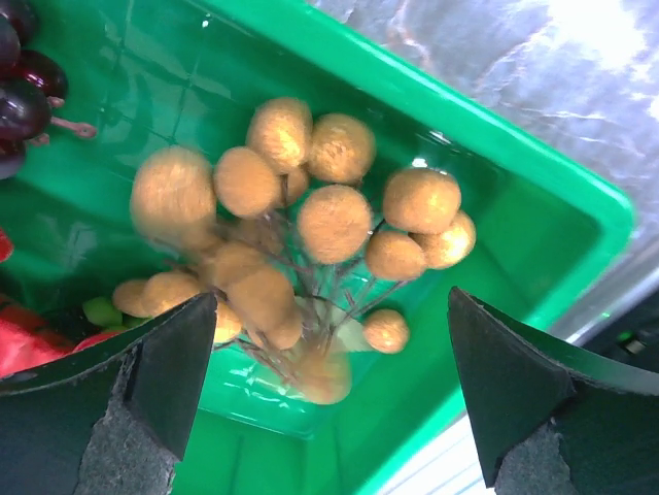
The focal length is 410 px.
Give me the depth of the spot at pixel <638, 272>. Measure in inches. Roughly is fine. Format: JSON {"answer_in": 9}
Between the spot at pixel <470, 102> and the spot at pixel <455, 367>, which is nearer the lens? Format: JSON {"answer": "spot at pixel <470, 102>"}
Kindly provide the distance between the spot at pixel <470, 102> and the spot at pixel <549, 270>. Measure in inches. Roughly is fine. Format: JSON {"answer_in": 3}
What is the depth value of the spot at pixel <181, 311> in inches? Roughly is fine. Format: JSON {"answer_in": 5}
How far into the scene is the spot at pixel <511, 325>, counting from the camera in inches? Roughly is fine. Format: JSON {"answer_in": 4}
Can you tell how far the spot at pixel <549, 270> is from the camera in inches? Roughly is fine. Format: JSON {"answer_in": 6}
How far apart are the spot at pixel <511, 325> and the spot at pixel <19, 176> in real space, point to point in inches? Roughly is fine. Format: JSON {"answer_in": 8}
